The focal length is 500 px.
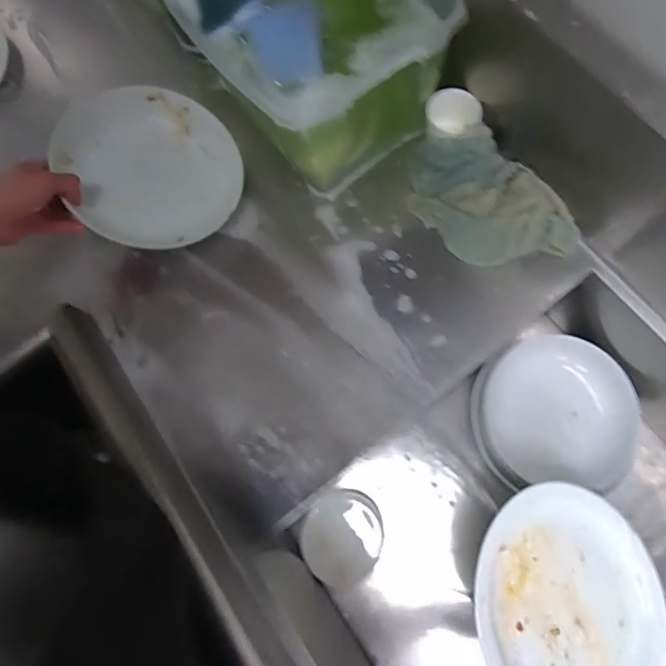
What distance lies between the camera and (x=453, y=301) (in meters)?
0.60

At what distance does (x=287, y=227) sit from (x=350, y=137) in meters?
0.15

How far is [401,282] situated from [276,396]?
0.20 meters

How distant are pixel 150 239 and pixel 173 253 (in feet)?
0.23

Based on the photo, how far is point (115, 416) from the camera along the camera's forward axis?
559mm

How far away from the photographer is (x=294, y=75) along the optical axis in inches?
19.53

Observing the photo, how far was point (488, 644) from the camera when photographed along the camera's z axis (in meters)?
0.53

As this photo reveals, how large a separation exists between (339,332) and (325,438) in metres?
0.12

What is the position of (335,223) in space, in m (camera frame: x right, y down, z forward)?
(0.004, -0.145, 0.640)

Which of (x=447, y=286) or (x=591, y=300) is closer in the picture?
(x=447, y=286)

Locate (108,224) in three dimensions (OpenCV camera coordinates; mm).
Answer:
(-254, -127, 581)

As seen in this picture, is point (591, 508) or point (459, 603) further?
point (459, 603)

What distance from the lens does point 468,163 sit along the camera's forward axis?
590 mm

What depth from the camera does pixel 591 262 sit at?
0.58m

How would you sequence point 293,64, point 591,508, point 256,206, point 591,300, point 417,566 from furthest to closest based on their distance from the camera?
point 417,566
point 591,300
point 256,206
point 591,508
point 293,64

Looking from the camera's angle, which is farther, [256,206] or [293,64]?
[256,206]

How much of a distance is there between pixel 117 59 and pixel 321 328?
0.61 metres

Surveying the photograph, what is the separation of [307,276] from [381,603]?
53.5cm

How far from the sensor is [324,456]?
56.9cm

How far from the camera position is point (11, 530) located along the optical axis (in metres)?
0.31

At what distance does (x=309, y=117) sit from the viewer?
46.3 centimetres

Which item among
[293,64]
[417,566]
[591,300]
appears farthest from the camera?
[417,566]

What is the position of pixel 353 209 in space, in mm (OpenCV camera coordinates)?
(28, -165, 639)
